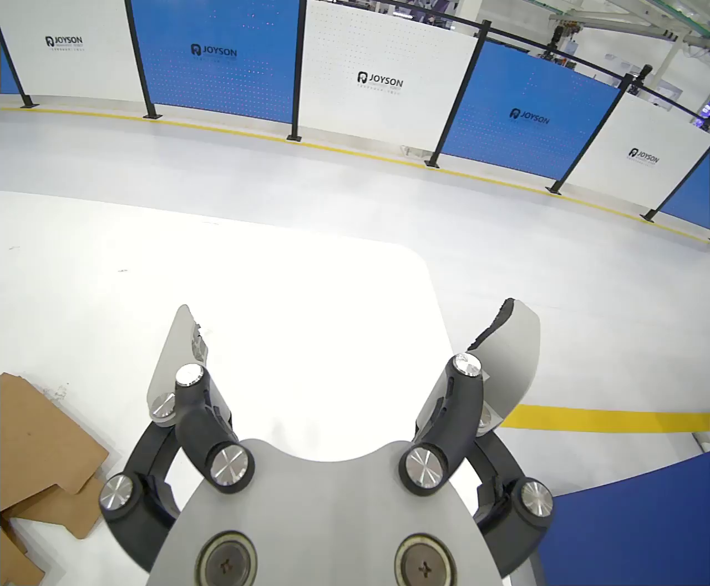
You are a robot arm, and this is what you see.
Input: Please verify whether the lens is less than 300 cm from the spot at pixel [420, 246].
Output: yes
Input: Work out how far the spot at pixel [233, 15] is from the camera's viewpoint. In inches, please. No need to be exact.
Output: 74 in
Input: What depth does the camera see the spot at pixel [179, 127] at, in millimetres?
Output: 2233 mm
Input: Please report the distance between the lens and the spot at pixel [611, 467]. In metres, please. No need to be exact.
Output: 0.91 m
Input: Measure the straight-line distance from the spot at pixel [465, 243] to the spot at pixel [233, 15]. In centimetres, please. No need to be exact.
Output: 236 cm
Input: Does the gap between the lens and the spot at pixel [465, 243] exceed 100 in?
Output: no
